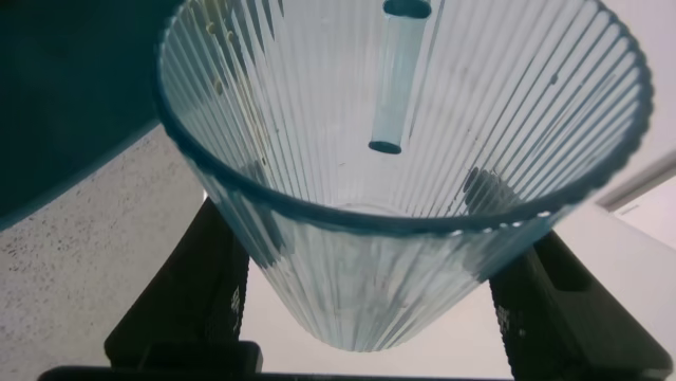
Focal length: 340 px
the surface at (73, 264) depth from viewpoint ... 29 centimetres
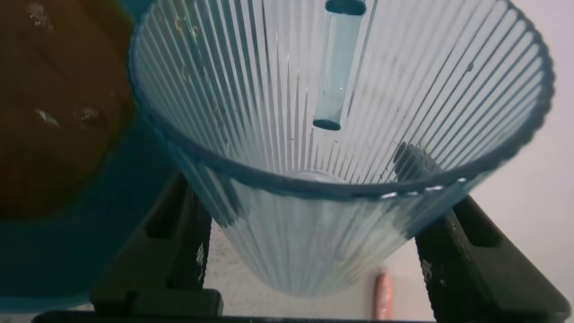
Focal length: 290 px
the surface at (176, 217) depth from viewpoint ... 8 centimetres
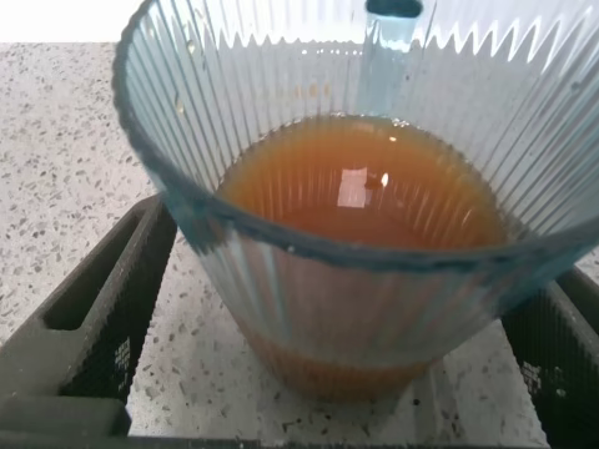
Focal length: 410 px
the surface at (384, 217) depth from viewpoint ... 12 centimetres
